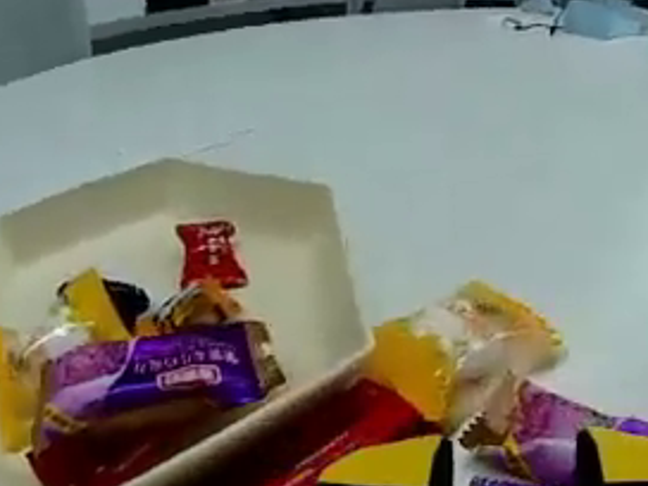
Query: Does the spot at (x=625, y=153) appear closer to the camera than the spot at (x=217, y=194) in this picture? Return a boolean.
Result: False
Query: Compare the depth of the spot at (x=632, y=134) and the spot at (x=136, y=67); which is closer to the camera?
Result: The spot at (x=632, y=134)
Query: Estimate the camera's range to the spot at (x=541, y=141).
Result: Roughly 37.8 cm
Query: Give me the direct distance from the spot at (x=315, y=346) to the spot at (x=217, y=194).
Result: Roughly 11.4 cm
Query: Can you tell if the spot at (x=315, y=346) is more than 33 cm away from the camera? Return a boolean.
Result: False
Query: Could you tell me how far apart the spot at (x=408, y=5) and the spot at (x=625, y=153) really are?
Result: Roughly 219.3 cm
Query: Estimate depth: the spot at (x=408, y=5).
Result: Roughly 226.0 cm
